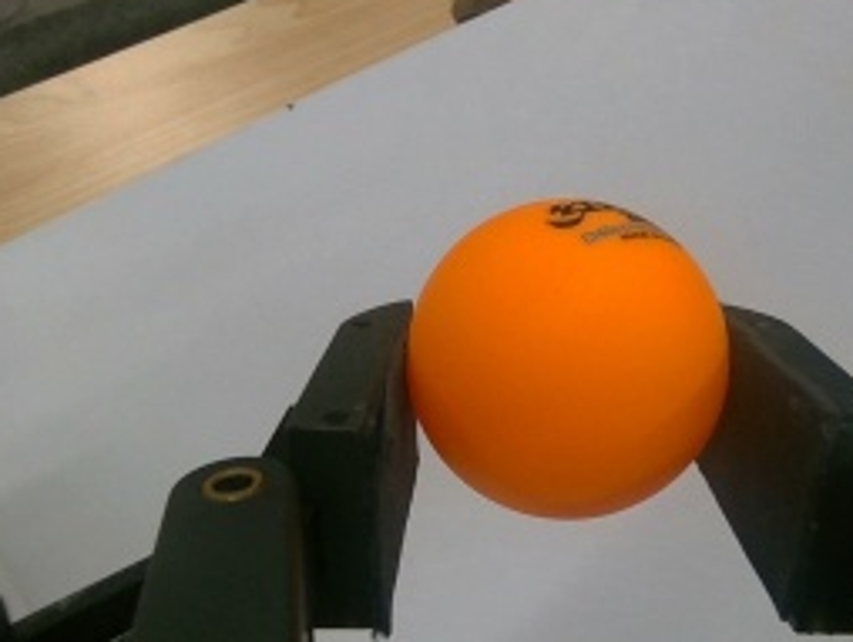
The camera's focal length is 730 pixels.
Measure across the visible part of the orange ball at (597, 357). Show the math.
True size: about 4.0 cm
Edge pixels: (408, 357), (727, 357)
Size in pixels = 727 - 408 = 319 px
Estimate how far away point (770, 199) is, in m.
0.345
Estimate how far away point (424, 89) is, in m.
0.355
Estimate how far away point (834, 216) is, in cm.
34.4
